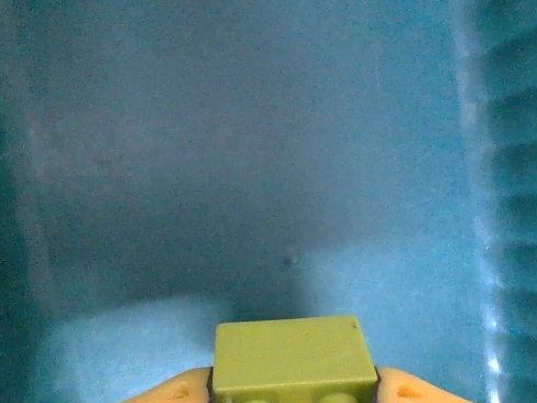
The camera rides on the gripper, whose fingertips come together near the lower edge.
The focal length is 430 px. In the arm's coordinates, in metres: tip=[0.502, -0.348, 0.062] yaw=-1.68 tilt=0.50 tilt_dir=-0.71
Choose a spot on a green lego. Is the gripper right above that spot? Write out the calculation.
Green lego: at (294, 380)
Going straight down, the gripper lands at: (292, 394)
Offset right in the image ≈ -0.004 m
Offset up in the image ≈ 0.008 m
Image right, in the arm's axes = (cos(yaw), sin(yaw)) = (cos(-1.68), sin(-1.68)) = (-0.109, -0.994)
Image up, in the arm's axes = (-sin(yaw), cos(yaw)) = (0.994, -0.109)
Move = offset right · image right + offset up · image up = -0.004 · (-0.109, -0.994) + 0.008 · (0.994, -0.109) = (0.008, 0.003) m
Target = tip + move = (0.502, -0.348) + (0.008, 0.003) = (0.510, -0.345) m
Length of the move = √(0.008² + 0.003²) = 0.009 m
Lined up (within 0.02 m)? 0.009 < 0.02, so yes
